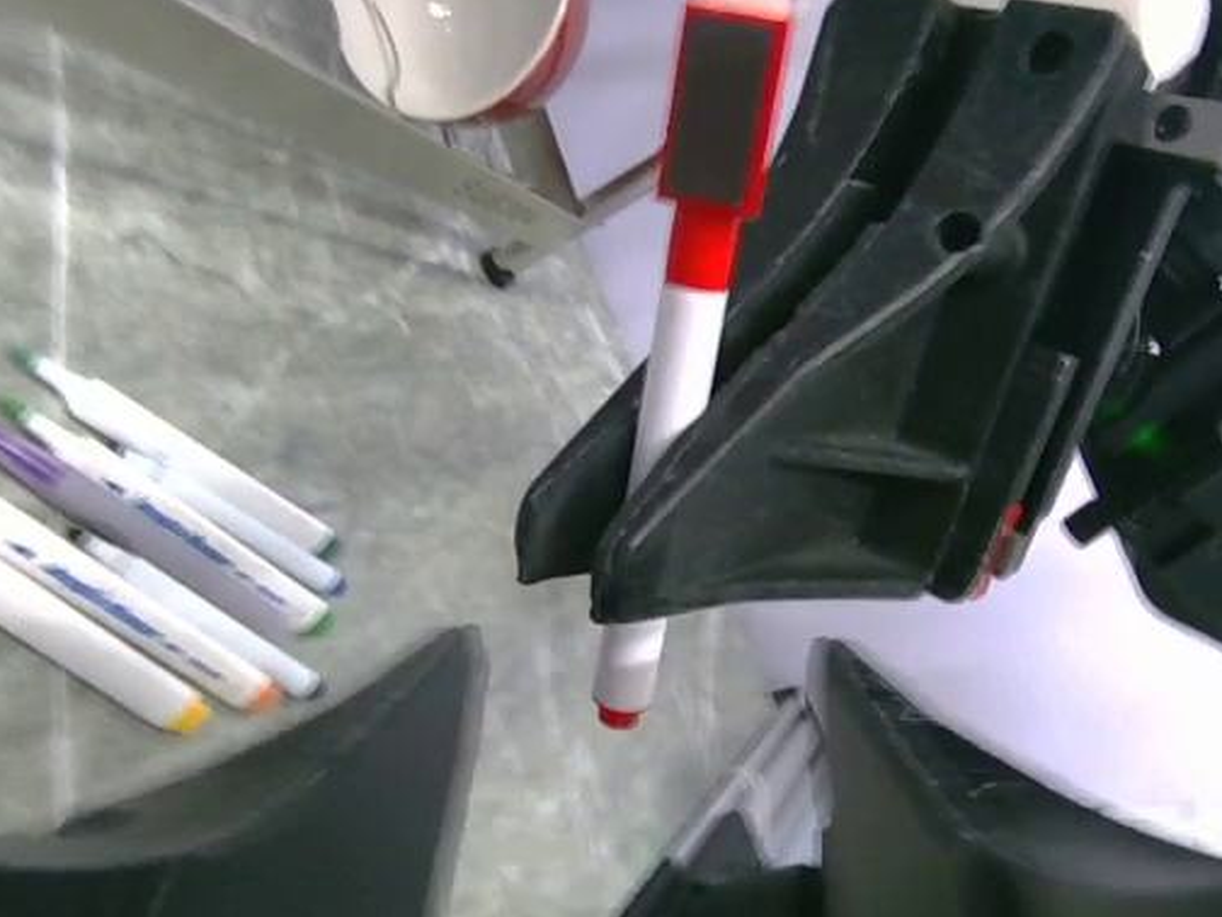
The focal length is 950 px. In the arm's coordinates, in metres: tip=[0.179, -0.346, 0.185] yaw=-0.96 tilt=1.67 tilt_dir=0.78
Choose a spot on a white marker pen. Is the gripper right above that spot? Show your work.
White marker pen: at (301, 682)
Going straight down, the gripper lands at: (645, 655)
Error right in the picture ≈ 0.040 m (as if seen from straight overhead; perspective puts the point's pixel left of the landing spot)
Error up in the picture ≈ 0.095 m (as if seen from straight overhead; perspective puts the point's pixel below the landing spot)
Picture right, in the arm's axes = (cos(yaw), sin(yaw)) = (cos(-0.96), sin(-0.96)) = (0.574, -0.819)
Picture up, in the arm's axes = (-sin(yaw), cos(yaw)) = (0.819, 0.574)
Move = error right × picture right + error up × picture up = 0.040 × (0.574, -0.819) + 0.095 × (0.819, 0.574) = (0.101, 0.022) m
Target = tip + move = (0.179, -0.346) + (0.101, 0.022) = (0.280, -0.324) m
Distance to move = √(0.101² + 0.022²) = 0.103 m
Lined up (within 0.02 m)? 0.103 ≥ 0.02, so no
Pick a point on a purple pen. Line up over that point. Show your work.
Purple pen: at (149, 522)
Going straight down, the gripper lands at: (645, 655)
Error right in the picture ≈ -0.026 m
Error up in the picture ≈ 0.101 m
Picture right, in the arm's axes = (cos(yaw), sin(yaw)) = (cos(-0.96), sin(-0.96)) = (0.574, -0.819)
Picture up, in the arm's axes = (-sin(yaw), cos(yaw)) = (0.819, 0.574)
Move = error right × picture right + error up × picture up = -0.026 × (0.574, -0.819) + 0.101 × (0.819, 0.574) = (0.068, 0.079) m
Target = tip + move = (0.179, -0.346) + (0.068, 0.079) = (0.247, -0.267) m
Distance to move = √(0.068² + 0.079²) = 0.104 m
Lined up before moving (within 0.02 m)? 0.104 ≥ 0.02, so no
